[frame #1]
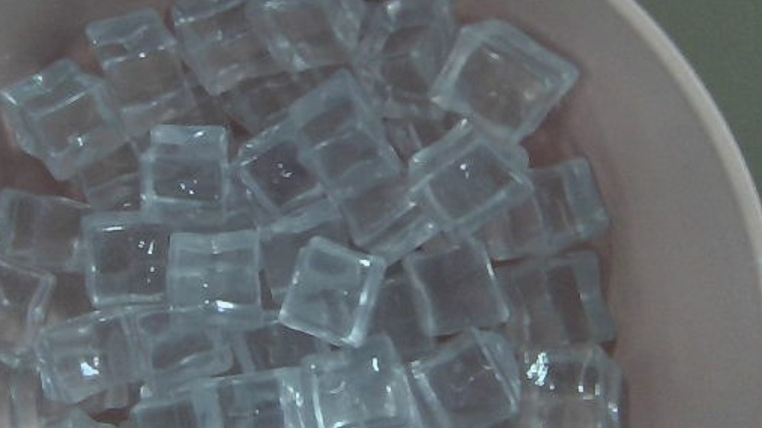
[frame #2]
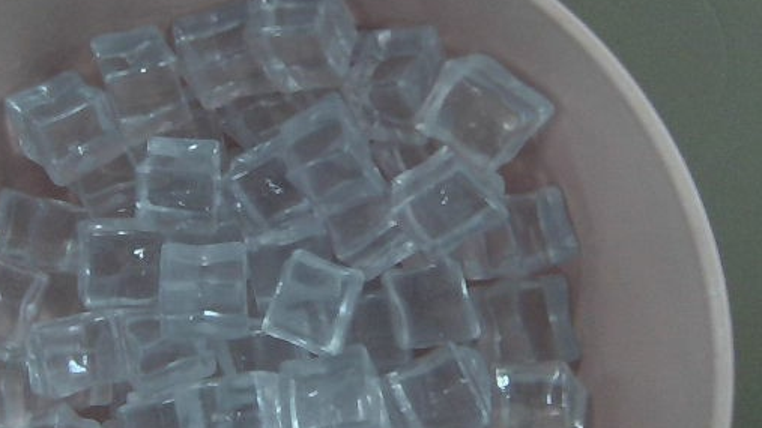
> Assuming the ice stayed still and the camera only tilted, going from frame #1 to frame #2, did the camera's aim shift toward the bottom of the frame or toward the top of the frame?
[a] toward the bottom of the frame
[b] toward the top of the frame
a
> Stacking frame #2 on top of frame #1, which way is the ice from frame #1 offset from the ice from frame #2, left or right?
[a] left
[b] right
a
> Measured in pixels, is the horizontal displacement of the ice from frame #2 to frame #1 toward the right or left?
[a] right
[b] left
b
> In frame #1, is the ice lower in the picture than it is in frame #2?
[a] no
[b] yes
b
